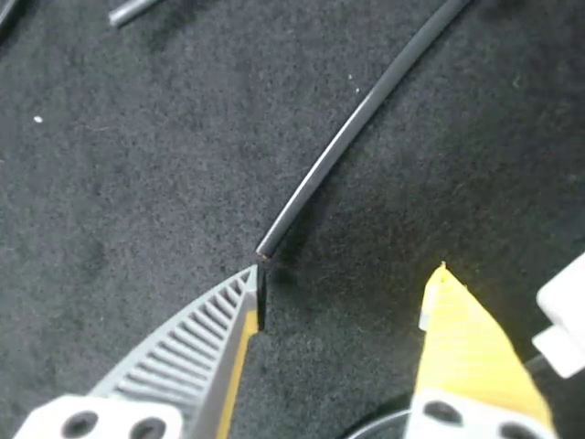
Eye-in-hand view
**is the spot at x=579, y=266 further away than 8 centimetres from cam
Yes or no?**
yes

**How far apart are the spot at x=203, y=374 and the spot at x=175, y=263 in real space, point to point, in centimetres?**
5.5 centimetres

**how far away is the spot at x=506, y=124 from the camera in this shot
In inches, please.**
4.3 inches

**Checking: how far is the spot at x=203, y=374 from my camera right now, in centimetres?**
8.3 centimetres

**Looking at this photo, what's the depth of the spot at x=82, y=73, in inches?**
5.0 inches

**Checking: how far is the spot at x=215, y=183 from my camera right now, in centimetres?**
12.6 centimetres

